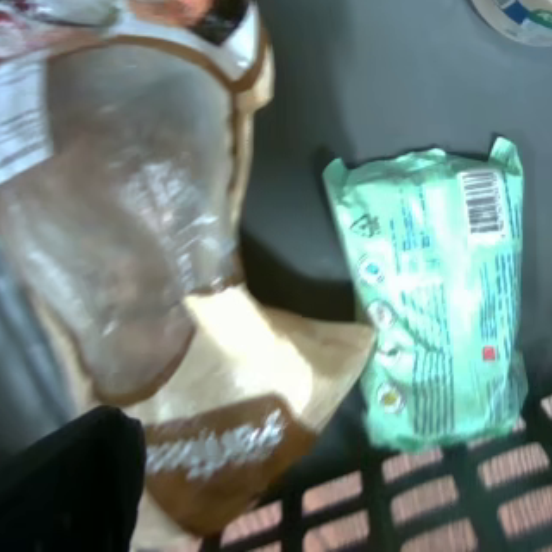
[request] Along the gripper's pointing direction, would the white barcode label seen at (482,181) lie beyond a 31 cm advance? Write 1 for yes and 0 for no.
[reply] 0
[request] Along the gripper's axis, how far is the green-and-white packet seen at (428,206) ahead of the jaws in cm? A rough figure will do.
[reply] 13 cm or so.
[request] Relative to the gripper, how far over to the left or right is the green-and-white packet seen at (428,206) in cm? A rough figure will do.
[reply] Estimate: 3 cm to the right.
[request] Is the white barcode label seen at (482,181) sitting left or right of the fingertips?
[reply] For the white barcode label seen at (482,181), it's right.
